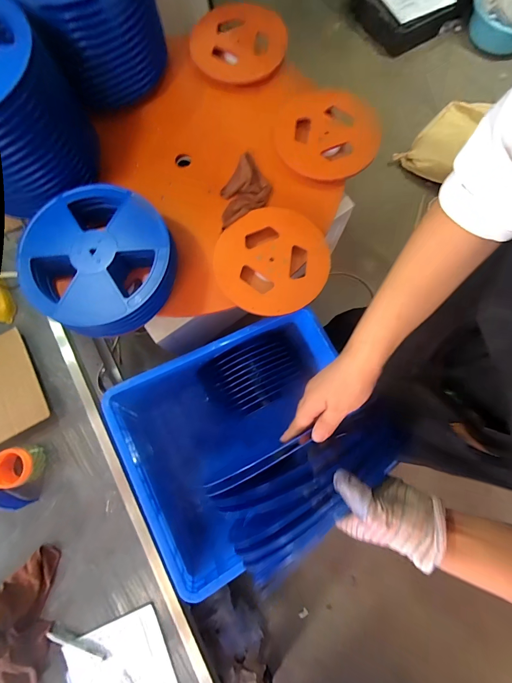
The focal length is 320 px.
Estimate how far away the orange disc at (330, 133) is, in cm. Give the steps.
Edges: (273, 134), (381, 134)
True span ~ 28.5 cm
Apparent span = 381 - 273 = 108 px
Depth = focal length * true span / apparent span = 320 * 28.5 / 108 = 84.4 cm
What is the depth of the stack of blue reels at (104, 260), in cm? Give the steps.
Edges: (16, 260), (177, 260)
True span ~ 36.9 cm
Apparent span = 177 - 16 = 161 px
Depth = focal length * true span / apparent span = 320 * 36.9 / 161 = 73.3 cm
